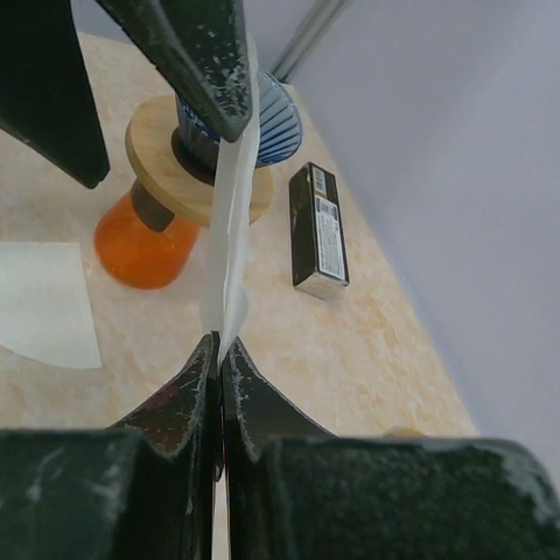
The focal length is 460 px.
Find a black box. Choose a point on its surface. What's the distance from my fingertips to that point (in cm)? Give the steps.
Where the fingertips would meet: at (221, 345), depth ≈ 14.9 cm
Black box: at (317, 239), depth ≈ 53.8 cm
Ahead = object depth - fingertip depth = 53.8 - 14.9 = 38.9 cm
Right of the fingertips ≈ 10.3 cm
Down from the fingertips ≈ -7.2 cm
Distance = √(ahead² + right² + down²) = √(38.9² + 10.3² + (-7.2)²) = 40.9 cm
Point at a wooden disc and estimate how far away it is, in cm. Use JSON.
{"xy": [182, 193], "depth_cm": 30.7}
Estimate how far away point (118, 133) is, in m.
0.508
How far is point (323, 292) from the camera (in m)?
0.540
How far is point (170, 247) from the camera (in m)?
0.388
